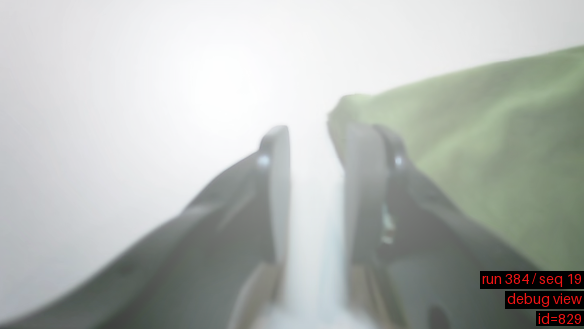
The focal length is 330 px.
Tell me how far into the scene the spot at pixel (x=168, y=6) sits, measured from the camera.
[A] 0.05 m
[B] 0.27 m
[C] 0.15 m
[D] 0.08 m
C

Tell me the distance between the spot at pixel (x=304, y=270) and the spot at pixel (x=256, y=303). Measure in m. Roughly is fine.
0.02 m

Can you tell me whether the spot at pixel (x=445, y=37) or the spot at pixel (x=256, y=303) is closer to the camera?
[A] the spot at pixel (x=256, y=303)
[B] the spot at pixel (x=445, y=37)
A

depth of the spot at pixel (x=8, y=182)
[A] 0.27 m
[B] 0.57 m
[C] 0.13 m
C

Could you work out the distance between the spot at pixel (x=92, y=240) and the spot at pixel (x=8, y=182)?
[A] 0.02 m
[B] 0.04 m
B

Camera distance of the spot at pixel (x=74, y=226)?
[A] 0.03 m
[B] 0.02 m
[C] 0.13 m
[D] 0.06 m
C

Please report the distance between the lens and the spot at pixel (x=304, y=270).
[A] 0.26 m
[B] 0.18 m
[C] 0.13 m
C

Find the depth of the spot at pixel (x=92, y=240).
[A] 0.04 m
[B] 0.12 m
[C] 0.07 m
B

